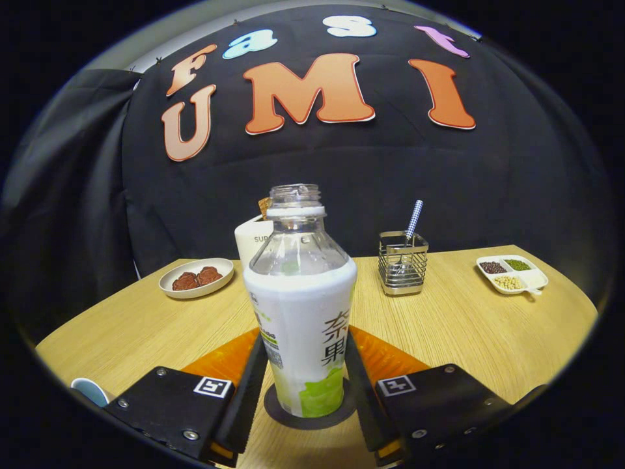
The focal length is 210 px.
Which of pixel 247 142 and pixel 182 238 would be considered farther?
pixel 182 238

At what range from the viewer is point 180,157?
0.563 metres

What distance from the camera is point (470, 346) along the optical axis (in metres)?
0.160

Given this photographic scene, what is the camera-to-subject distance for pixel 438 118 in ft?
1.218

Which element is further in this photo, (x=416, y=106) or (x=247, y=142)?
(x=247, y=142)

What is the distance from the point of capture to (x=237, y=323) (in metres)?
0.280

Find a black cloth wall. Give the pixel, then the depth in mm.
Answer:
(340,176), 474 mm

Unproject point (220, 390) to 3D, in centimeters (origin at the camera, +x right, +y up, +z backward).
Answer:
(-3.7, -7.2, -5.7)

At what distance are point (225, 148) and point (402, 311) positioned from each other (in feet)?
1.963

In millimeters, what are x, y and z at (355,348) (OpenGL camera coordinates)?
(26, -76, -107)

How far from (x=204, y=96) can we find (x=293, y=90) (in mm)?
316

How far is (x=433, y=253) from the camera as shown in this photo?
0.464 meters

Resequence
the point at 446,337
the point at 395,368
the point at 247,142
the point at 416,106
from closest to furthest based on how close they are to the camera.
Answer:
1. the point at 395,368
2. the point at 446,337
3. the point at 416,106
4. the point at 247,142

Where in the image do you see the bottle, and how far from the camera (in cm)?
[301, 307], 8.7 cm

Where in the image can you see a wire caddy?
[403,264]

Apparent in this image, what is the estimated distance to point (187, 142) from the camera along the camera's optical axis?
0.539 meters

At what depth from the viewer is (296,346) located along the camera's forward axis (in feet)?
0.308

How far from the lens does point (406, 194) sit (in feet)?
1.489

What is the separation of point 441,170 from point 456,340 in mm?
417

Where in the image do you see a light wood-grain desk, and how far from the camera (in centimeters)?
[471, 326], 18.9 centimeters

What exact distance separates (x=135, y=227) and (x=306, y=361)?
1.003 meters
